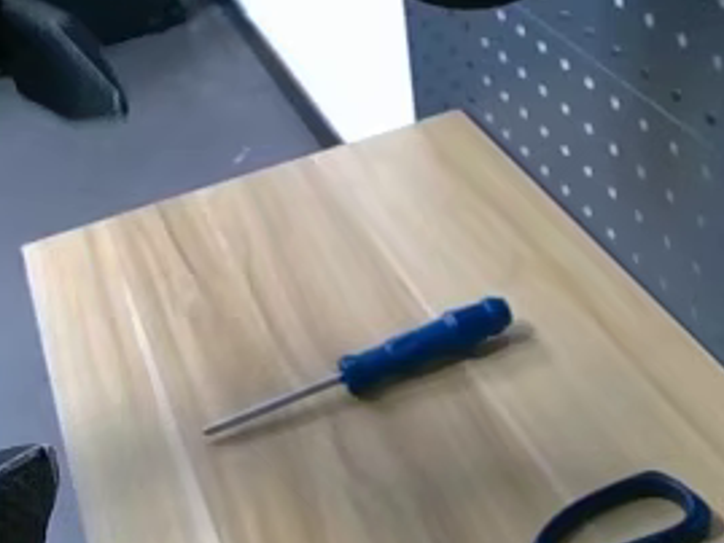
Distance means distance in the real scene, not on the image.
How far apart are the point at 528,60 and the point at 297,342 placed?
0.660ft

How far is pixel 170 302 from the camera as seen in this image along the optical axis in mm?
577

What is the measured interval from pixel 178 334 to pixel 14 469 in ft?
1.529

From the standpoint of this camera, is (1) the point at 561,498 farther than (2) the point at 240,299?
No

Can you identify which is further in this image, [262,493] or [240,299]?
[240,299]

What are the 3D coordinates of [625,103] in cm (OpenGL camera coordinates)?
(12.0, 7.6, -50.2)

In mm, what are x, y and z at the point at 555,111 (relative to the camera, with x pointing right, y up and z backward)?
(101, 83, -579)

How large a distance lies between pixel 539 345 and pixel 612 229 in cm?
8.3

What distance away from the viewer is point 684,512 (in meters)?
0.412

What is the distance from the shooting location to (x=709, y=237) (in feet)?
1.522

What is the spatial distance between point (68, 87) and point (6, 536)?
0.934 ft

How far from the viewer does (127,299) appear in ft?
1.914

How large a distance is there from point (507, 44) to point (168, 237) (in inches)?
8.76

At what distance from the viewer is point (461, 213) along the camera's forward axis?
608 millimetres

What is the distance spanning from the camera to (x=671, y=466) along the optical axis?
43.3 centimetres

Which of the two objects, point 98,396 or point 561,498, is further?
point 98,396

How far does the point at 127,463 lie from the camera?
479 mm

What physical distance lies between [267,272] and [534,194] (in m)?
0.158

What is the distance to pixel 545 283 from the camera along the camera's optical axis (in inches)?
21.47

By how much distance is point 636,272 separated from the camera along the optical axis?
53.8cm

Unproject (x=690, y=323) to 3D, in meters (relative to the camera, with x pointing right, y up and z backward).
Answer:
(0.151, -0.025, -0.497)
